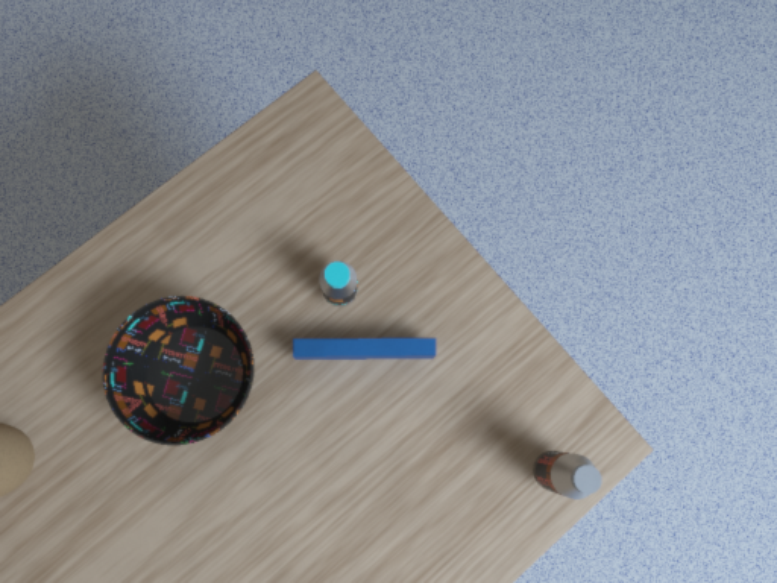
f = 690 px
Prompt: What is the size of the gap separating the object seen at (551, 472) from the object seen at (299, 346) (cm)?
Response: 18.3 cm

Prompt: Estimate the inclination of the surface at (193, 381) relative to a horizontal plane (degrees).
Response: 0°

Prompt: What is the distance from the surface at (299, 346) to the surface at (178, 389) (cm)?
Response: 17.0 cm

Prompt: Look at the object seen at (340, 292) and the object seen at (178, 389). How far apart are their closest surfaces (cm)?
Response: 10.6 cm

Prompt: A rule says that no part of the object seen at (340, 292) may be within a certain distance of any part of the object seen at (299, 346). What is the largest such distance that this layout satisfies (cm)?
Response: 4.7 cm

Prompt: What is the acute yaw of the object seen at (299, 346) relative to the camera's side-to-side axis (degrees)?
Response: 1°

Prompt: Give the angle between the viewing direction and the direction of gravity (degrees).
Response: 11°

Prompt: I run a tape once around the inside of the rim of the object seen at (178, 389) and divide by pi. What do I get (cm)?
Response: 16.9 cm

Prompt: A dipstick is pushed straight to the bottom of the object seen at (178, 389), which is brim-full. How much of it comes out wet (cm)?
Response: 7.9 cm

